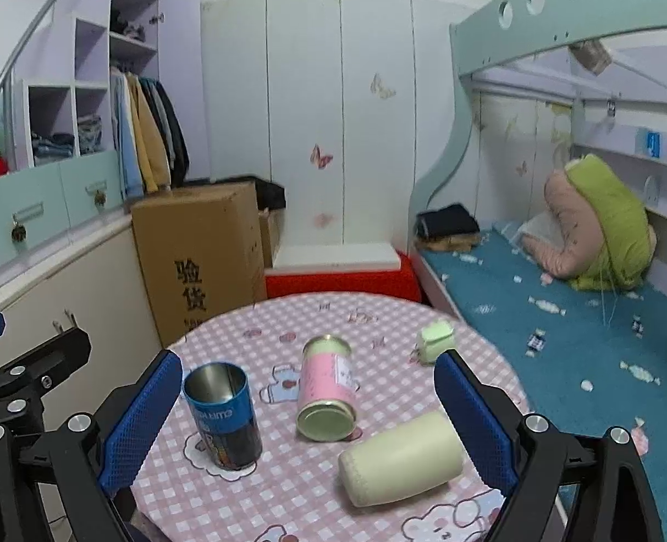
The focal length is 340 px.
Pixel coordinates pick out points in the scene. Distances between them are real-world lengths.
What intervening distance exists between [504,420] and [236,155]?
1875 mm

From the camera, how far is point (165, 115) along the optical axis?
138.6 centimetres

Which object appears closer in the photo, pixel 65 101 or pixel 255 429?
pixel 255 429

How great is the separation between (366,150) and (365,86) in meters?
0.360

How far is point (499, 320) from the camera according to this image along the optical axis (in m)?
1.085

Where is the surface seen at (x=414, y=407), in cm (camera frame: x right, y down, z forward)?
(10.8, 17.8, 40.9)

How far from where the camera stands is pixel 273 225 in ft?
5.653

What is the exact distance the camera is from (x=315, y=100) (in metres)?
1.634

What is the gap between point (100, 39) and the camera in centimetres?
91.6

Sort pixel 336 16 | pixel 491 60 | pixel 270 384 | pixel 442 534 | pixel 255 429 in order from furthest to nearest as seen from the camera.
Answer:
pixel 336 16 → pixel 491 60 → pixel 270 384 → pixel 255 429 → pixel 442 534

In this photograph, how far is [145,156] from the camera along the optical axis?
120.6 cm

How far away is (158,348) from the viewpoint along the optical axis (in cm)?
135.0

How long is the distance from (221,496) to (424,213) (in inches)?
65.23

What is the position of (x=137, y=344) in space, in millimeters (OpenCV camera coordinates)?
(-781, 306, 1176)

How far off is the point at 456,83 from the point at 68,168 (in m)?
1.885

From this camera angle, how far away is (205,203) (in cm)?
109.8

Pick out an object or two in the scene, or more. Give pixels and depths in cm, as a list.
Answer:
- bunk bed (582, 335): 93.6 cm
- cream cup (401, 458): 26.5 cm
- pink can (326, 395): 35.0 cm

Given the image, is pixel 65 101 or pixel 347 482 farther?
pixel 65 101
